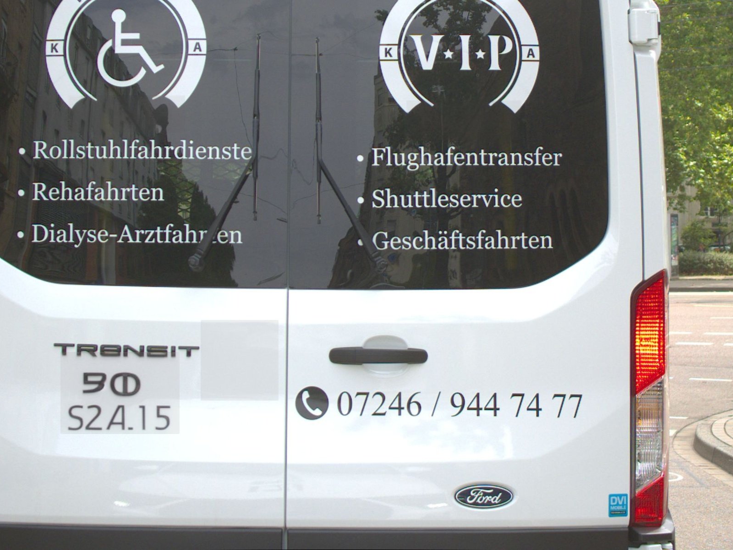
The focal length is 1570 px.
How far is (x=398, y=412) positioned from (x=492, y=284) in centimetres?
38

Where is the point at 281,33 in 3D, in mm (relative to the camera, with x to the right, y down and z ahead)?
(-208, -589, 3842)

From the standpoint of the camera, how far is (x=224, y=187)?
3.74 meters

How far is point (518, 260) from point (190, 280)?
0.79m

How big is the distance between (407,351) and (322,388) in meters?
0.22

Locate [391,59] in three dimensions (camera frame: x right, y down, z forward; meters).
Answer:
(0.06, -0.51, 3.77)

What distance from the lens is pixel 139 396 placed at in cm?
375

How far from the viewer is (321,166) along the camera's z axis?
149 inches

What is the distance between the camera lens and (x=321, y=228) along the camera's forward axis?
375 centimetres

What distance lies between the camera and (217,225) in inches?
150

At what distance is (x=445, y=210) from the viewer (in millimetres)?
3873

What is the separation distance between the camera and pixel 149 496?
12.3ft

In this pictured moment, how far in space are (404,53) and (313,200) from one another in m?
0.42

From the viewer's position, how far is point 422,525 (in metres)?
3.70

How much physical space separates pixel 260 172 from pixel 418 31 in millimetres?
510

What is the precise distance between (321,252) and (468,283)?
1.21ft

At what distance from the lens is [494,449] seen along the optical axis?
3.80 meters

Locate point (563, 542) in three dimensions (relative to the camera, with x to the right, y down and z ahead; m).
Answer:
(0.47, 0.64, 3.77)
